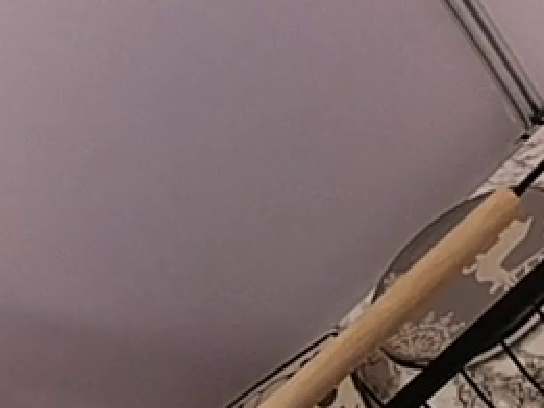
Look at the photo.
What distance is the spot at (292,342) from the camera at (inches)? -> about 33.4 in
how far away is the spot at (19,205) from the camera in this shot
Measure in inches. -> about 29.0 in
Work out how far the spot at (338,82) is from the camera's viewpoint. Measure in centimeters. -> about 80.9 cm
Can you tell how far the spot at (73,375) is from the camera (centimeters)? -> about 78.4 cm
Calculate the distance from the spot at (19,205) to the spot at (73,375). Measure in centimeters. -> about 20.3 cm
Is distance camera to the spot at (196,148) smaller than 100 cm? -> yes
